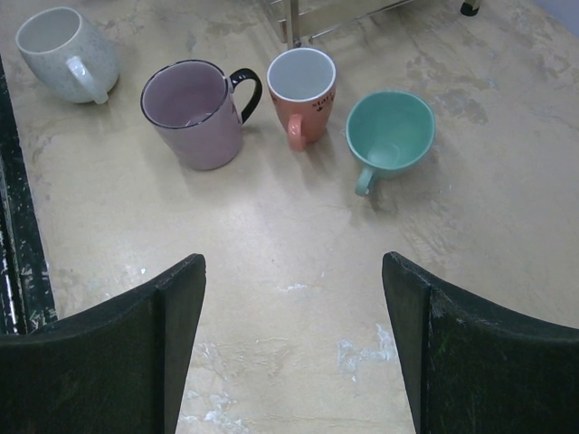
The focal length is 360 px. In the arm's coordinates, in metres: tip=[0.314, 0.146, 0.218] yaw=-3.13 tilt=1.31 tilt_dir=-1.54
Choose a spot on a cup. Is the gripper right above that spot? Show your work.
Cup: pixel (67, 53)
Where the gripper would land: (312, 326)
Gap right in the picture ≈ -0.267 m
Gap up in the picture ≈ 0.290 m
Picture right, in the arm's axes = (cos(yaw), sin(yaw)) = (cos(-3.13), sin(-3.13)) = (-1.000, -0.012)
Picture up, in the arm's axes = (-sin(yaw), cos(yaw)) = (0.012, -1.000)
Move = gap right * picture right + gap up * picture up = -0.267 * (-1.000, -0.012) + 0.290 * (0.012, -1.000) = (0.270, -0.287) m
Target = tip + move = (0.314, 0.146) + (0.270, -0.287) = (0.584, -0.141) m
Distance to move = sqrt(0.270^2 + (-0.287)^2) = 0.394 m
Lined up (within 0.02 m)? 0.394 >= 0.02, so no
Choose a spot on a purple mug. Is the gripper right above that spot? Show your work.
Purple mug: pixel (187, 104)
Where the gripper would land: (312, 326)
Gap right in the picture ≈ -0.135 m
Gap up in the picture ≈ 0.242 m
Picture right, in the arm's axes = (cos(yaw), sin(yaw)) = (cos(-3.13), sin(-3.13)) = (-1.000, -0.012)
Picture up, in the arm's axes = (-sin(yaw), cos(yaw)) = (0.012, -1.000)
Move = gap right * picture right + gap up * picture up = -0.135 * (-1.000, -0.012) + 0.242 * (0.012, -1.000) = (0.138, -0.240) m
Target = tip + move = (0.314, 0.146) + (0.138, -0.240) = (0.452, -0.094) m
Distance to move = sqrt(0.138^2 + (-0.240)^2) = 0.277 m
Lined up (within 0.02 m)? 0.277 >= 0.02, so no
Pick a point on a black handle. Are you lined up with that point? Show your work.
Black handle: pixel (244, 74)
Where the gripper would land: (312, 326)
Gap right in the picture ≈ -0.061 m
Gap up in the picture ≈ 0.242 m
Picture right, in the arm's axes = (cos(yaw), sin(yaw)) = (cos(-3.13), sin(-3.13)) = (-1.000, -0.012)
Picture up, in the arm's axes = (-sin(yaw), cos(yaw)) = (0.012, -1.000)
Move = gap right * picture right + gap up * picture up = -0.061 * (-1.000, -0.012) + 0.242 * (0.012, -1.000) = (0.064, -0.241) m
Target = tip + move = (0.314, 0.146) + (0.064, -0.241) = (0.378, -0.095) m
Distance to move = sqrt(0.064^2 + (-0.241)^2) = 0.249 m
Lined up (within 0.02 m)? 0.249 >= 0.02, so no
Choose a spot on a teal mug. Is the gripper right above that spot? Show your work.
Teal mug: pixel (391, 126)
Where the gripper would land: (312, 326)
Gap right in the picture ≈ 0.092 m
Gap up in the picture ≈ 0.206 m
Picture right, in the arm's axes = (cos(yaw), sin(yaw)) = (cos(-3.13), sin(-3.13)) = (-1.000, -0.012)
Picture up, in the arm's axes = (-sin(yaw), cos(yaw)) = (0.012, -1.000)
Move = gap right * picture right + gap up * picture up = 0.092 * (-1.000, -0.012) + 0.206 * (0.012, -1.000) = (-0.090, -0.207) m
Target = tip + move = (0.314, 0.146) + (-0.090, -0.207) = (0.224, -0.061) m
Distance to move = sqrt((-0.090)^2 + (-0.207)^2) = 0.226 m
Lined up (within 0.02 m)? 0.226 >= 0.02, so no
